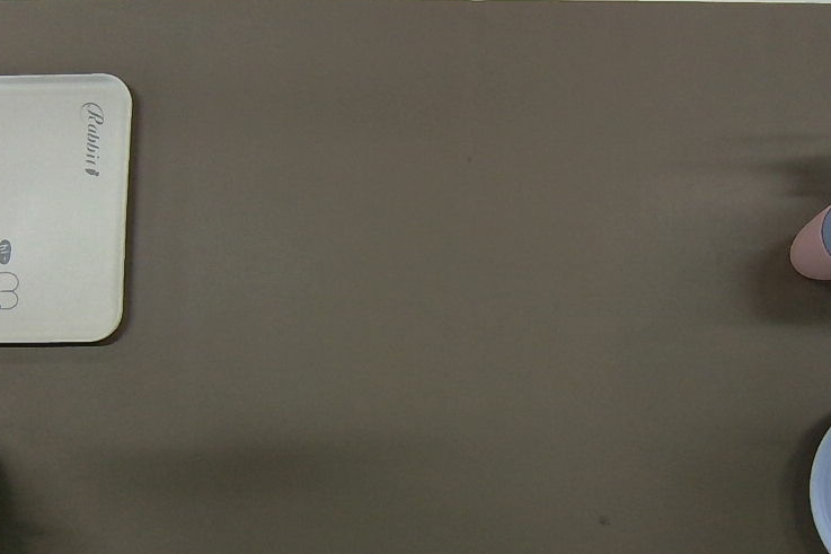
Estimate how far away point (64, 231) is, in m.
0.865
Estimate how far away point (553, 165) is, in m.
0.879
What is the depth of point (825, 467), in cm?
83.4
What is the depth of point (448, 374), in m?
0.851
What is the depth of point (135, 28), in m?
0.890
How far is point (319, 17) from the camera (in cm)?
89.6
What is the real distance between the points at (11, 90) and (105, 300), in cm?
27.4
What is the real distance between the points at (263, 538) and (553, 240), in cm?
45.8
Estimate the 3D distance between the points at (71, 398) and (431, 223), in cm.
43.9
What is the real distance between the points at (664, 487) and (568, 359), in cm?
17.4
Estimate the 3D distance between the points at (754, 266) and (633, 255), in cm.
13.9
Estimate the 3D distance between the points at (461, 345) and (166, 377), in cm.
32.7
